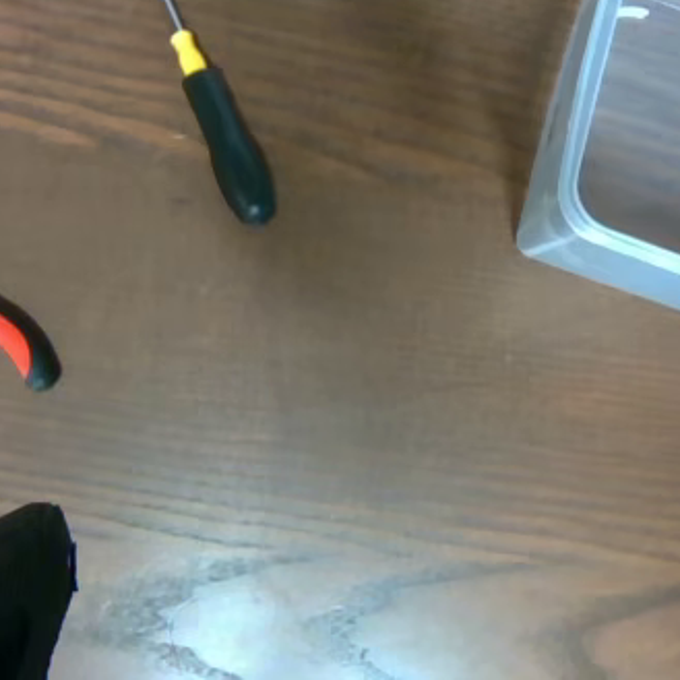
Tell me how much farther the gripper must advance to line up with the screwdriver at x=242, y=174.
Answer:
I'd say 24 cm.
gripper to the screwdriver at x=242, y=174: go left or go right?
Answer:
Left, that's it.
